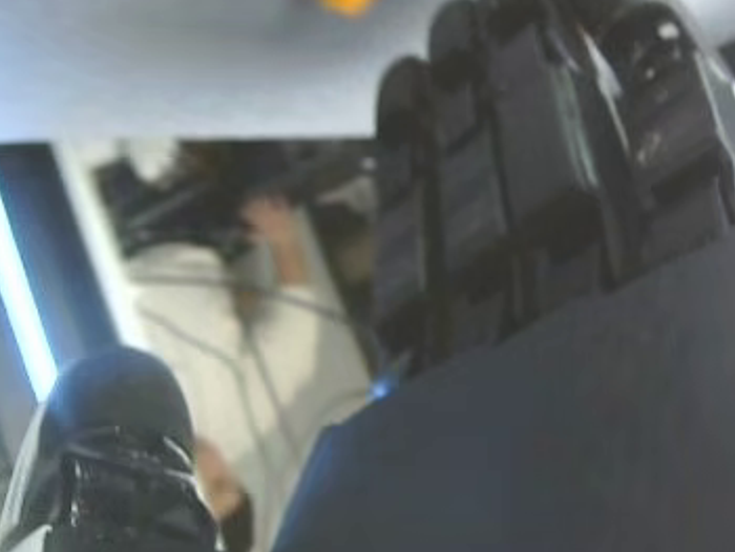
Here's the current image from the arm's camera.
Question: what depth is point column 299, row 95 at
Answer: 39 centimeters

Question: Given point column 3, row 448 and point column 265, row 26, return the one farther from the camera.
Answer: point column 3, row 448

Question: Has point column 3, row 204 got more than 30 centimeters of space between it and the camera? (yes/no)
Answer: yes

Question: Is point column 11, row 425 nearer to the camera than point column 68, row 64, or the other way round?
Answer: point column 68, row 64

